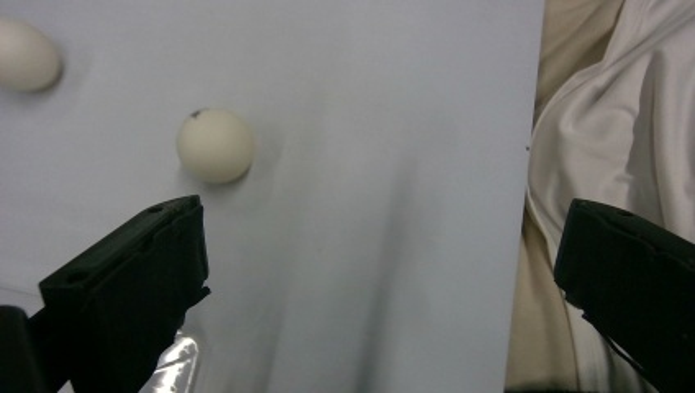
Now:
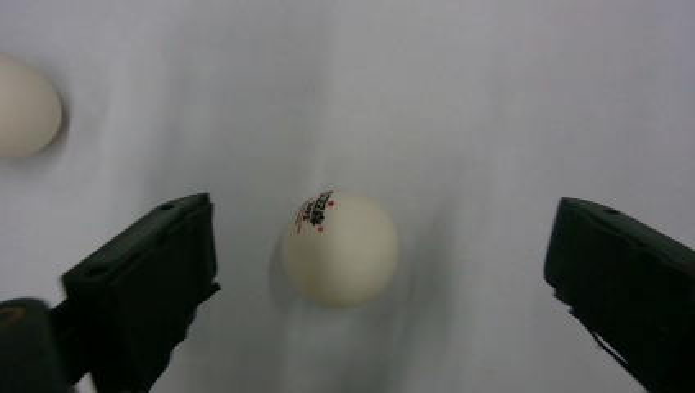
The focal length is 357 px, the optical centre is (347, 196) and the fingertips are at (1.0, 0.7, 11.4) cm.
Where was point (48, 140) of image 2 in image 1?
[45, 80]
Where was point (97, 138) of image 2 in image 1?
[79, 87]
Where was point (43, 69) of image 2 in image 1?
[53, 41]
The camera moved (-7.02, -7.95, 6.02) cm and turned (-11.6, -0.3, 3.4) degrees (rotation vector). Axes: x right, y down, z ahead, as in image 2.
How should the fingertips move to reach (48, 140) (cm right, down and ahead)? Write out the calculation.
Match in image 1: (45, 80)
Lens distortion: small
With the camera's turn undone = (45, 80) rotated by (11.6, 0.3, -3.4) degrees = (13, 15)
Disparity in y = 15 - 140 = -125 px
Pixels from centre = 15 - 196 = -181 px
Depth = (focal length × move down - pixels from centre × move ahead) / disparity = (357 × (-7.95) - (-181) × 6.02) / (-125) = (-2838.15 - (-1089.62)) / (-125) = -1748.53 / (-125) = 14.0 cm
Right of the camera ≈ -11.9 cm
Down from the camera ≈ -2.3 cm
From the fingertips = (right, down, depth) - fingertips = (-11.9, -2.3, 14.0) - (1.0, 0.7, 11.4) = (-12.9, -3.0, 2.6) cm
Between the fingers? no
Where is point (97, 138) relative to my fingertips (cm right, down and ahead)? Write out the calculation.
Match in image 1: (79, 87)
Lens distortion: small
With the camera's turn undone = (79, 87) rotated by (11.6, 0.3, -3.4) degrees = (51, 20)
Disparity in y = 20 - 138 = -118 px
Pixels from centre = 20 - 196 = -176 px
Depth = (focal length × move down - pixels from centre × move ahead) / disparity = (357 × (-7.95) - (-176) × 6.02) / (-118) = (-2838.15 - (-1059.52)) / (-118) = -1778.63 / (-118) = 15.1 cm
Right of the camera = (x - centre x) × depth / focal length = (97 - 347) × 15.1 / 357 = -10.6 cm
Down from the camera = (y - centre y) × depth / focal length = (138 - 196) × 15.1 / 357 = -2.5 cm
From the fingertips = (right, down, depth) - fingertips = (-10.6, -2.5, 15.1) - (1.0, 0.7, 11.4) = (-11.6, -3.2, 3.7) cm
Between the fingers? no
